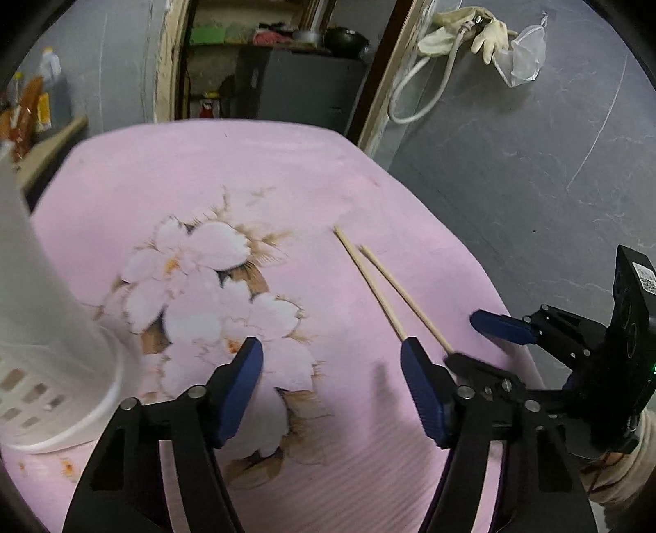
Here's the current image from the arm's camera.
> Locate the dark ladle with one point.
no dark ladle in this image
